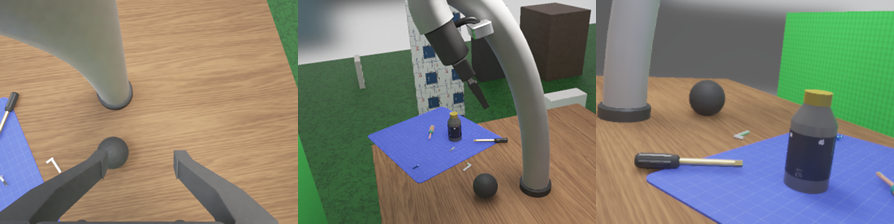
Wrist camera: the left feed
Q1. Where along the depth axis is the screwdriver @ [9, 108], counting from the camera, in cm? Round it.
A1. Around 46 cm.

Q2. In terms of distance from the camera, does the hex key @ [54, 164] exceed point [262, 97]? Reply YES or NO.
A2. NO.

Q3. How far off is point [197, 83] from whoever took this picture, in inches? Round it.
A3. Around 21 in.

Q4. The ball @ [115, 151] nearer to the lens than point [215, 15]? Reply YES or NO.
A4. YES.

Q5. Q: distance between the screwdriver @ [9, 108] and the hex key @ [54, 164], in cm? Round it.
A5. Around 17 cm.

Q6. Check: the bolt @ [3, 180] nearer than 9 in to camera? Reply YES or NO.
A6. NO.

